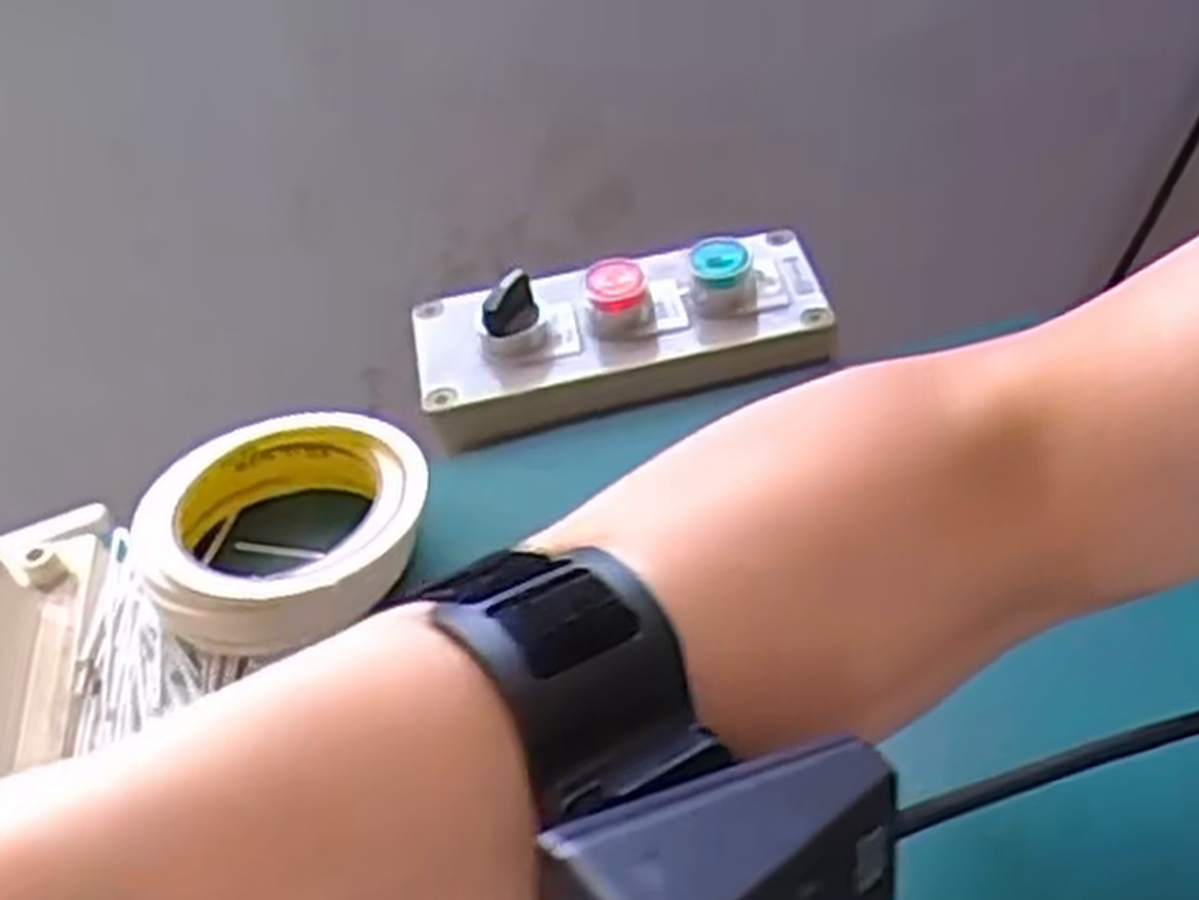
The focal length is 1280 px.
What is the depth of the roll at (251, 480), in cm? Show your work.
Edges: (129, 534), (416, 534)
Actual span ≈ 10.3 cm
Apparent span = 416 - 129 = 287 px
Depth = focal length × actual span / apparent span = 1280 × 10.3 / 287 = 45.9 cm
